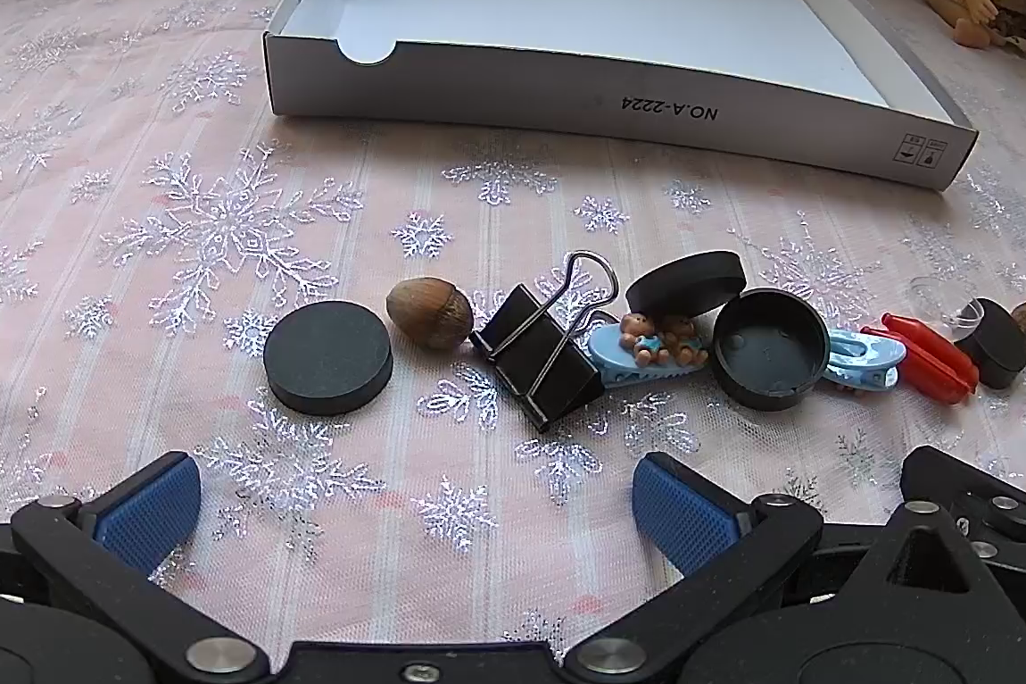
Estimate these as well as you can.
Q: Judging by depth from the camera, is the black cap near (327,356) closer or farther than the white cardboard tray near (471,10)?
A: Closer
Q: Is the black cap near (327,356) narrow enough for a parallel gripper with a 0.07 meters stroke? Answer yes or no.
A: Yes
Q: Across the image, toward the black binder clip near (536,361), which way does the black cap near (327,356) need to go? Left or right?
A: Right
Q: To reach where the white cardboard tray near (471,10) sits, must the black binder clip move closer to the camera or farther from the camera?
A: Farther
